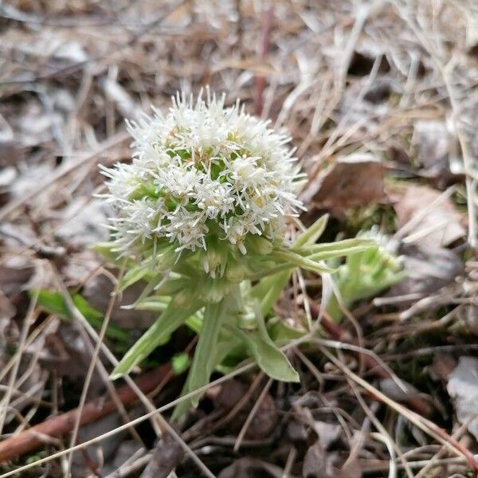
From where the camera stands, is the white flower cluster at (201, 179) or the fallen leaf at (348, 183) closer?
The white flower cluster at (201, 179) and the fallen leaf at (348, 183) differ in depth, and the closer of them is the white flower cluster.
How wide is the white flower cluster at (201, 179), so I know how far to open the claw (cm)?
For the white flower cluster at (201, 179), the width is 4.6 centimetres.
